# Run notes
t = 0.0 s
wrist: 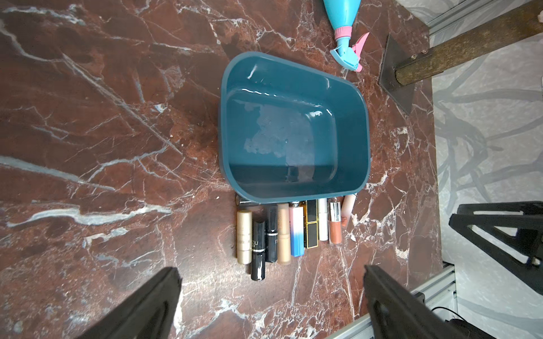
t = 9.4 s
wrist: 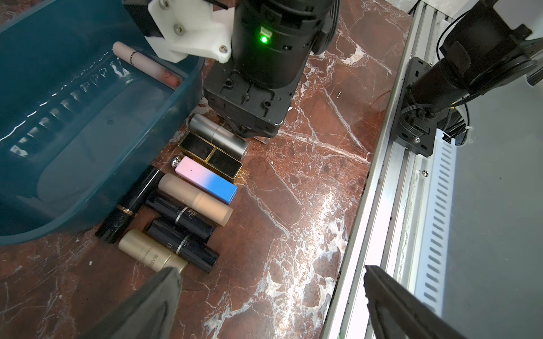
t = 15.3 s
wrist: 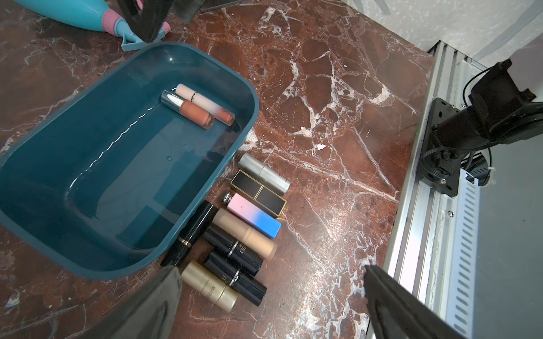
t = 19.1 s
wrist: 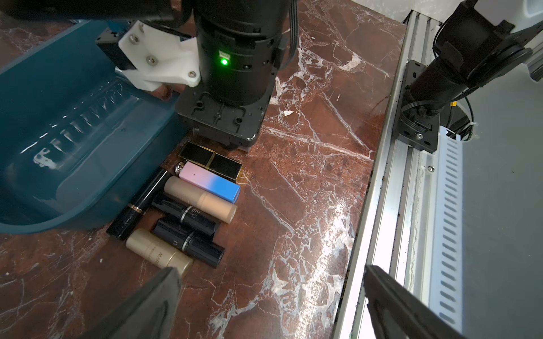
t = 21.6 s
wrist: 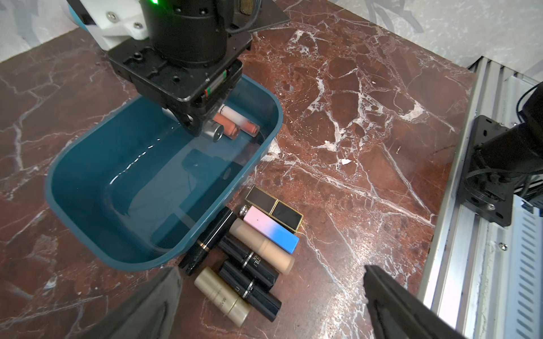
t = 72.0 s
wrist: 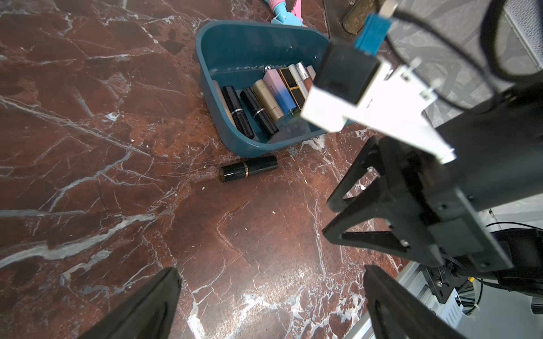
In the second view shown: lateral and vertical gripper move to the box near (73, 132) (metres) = left by 0.226, then up by 0.024
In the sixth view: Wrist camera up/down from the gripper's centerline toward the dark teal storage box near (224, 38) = up
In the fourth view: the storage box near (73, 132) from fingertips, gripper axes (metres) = left by 0.246, then up by 0.018, then forward by 0.170
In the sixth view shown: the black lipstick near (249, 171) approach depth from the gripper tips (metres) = 0.156
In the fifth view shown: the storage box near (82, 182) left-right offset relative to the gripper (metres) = left by 0.216
